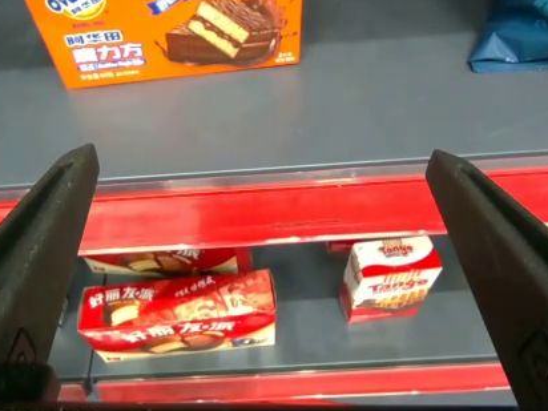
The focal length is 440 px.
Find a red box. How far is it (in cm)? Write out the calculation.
Location: (208, 313)
Endpoints: (78, 327), (274, 306)
Size in pixels = √((274 - 78)² + (327 - 306)²) = 197 px
True size ≈ 23.9 cm
Depth = focal length × true size / size in pixels = 440 × 23.9 / 197 = 53.4 cm
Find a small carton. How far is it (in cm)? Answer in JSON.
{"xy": [190, 261], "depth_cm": 62.1}
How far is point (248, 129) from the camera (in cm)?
28.6
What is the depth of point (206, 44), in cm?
30.7
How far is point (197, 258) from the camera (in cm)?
61.9
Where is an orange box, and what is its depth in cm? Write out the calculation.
Location: (158, 7)
Endpoints: (31, 11), (301, 11)
Size in pixels = 301 - 31 = 270 px
True size ≈ 17.6 cm
Depth = focal length × true size / size in pixels = 440 × 17.6 / 270 = 28.7 cm
